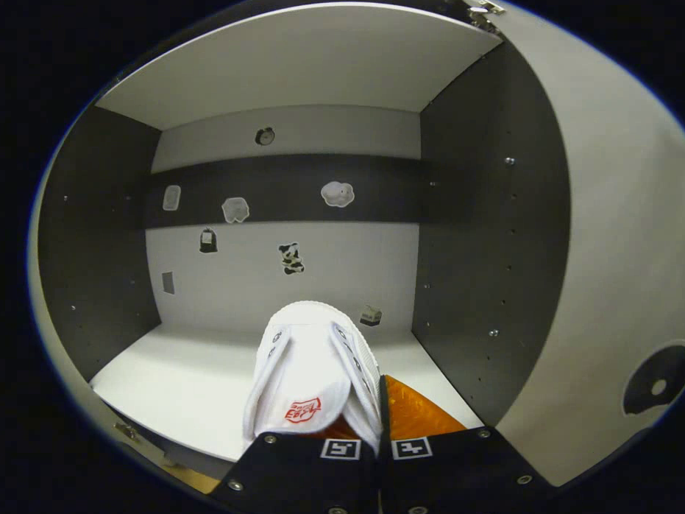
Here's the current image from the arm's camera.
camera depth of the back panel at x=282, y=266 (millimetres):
358
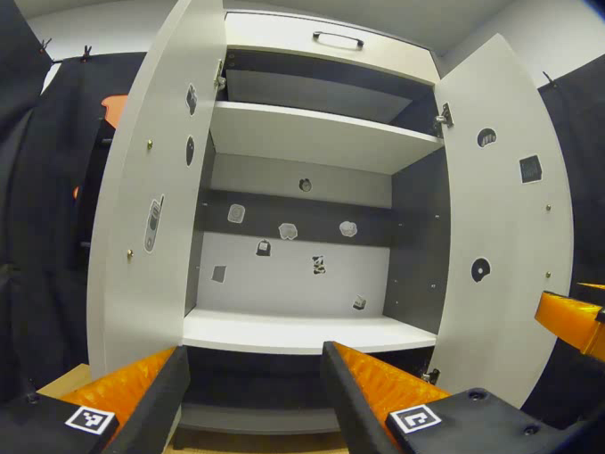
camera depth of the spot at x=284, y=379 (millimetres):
613
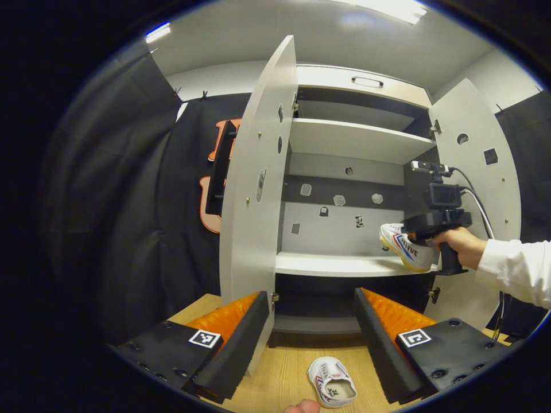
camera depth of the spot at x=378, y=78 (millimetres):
429
